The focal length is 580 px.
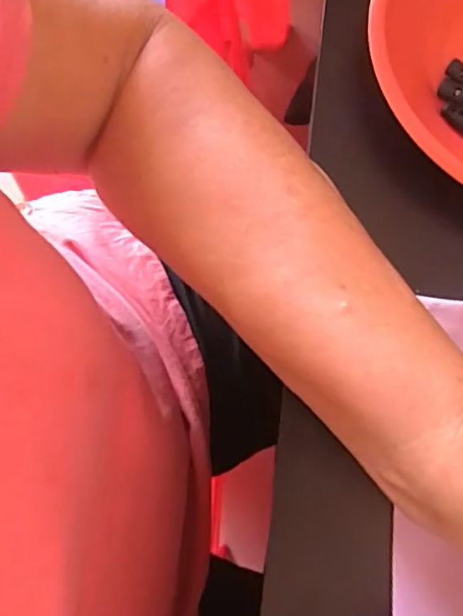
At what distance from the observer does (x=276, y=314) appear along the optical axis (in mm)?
215

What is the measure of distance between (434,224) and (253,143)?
0.120 meters

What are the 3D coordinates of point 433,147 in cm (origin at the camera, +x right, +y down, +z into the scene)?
(9.4, -7.5, 25.3)

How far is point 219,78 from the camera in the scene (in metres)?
0.240

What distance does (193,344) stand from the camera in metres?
0.434

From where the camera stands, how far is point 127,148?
23.6cm

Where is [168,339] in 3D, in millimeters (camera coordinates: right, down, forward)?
(-42, 16, 426)

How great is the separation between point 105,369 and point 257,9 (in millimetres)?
997

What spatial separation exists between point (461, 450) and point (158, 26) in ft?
0.673

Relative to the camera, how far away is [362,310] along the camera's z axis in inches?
8.00

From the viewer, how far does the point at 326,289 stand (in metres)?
0.208

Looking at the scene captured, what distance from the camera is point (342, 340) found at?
0.663 ft

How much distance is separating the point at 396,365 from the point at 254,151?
0.321 ft

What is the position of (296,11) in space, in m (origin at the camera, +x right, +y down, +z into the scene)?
(0.145, -0.673, 1.190)

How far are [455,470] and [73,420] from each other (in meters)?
0.123

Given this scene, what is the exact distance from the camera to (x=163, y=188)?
9.03 inches

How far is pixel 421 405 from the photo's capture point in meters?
0.190

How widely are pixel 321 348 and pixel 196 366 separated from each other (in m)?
0.236
